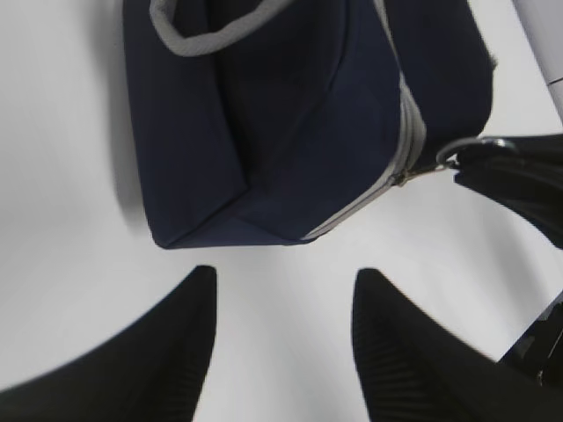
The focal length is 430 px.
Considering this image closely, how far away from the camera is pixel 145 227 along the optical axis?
0.334 metres

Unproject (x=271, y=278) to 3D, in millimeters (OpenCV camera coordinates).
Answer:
(-9, 72, 378)

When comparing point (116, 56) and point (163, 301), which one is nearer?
point (163, 301)

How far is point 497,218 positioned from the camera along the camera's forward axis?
1.795ft

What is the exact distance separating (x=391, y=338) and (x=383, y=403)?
0.059ft

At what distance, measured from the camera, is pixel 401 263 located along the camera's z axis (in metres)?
0.455

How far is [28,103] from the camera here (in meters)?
0.312

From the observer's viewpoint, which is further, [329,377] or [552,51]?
[552,51]

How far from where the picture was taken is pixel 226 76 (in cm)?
22.7

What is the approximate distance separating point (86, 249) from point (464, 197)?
1.379 feet

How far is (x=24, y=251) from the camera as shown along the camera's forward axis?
293 millimetres

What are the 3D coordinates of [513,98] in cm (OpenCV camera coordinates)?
(32.6, -13.7, 61.5)

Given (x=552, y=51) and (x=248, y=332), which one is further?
(x=552, y=51)

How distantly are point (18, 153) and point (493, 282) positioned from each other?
0.502 meters

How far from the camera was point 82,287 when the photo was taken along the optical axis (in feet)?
1.002

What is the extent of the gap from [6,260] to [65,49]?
0.161 meters

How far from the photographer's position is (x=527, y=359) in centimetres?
124.1

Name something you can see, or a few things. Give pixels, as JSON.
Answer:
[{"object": "grey zipper", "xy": [406, 141]}]
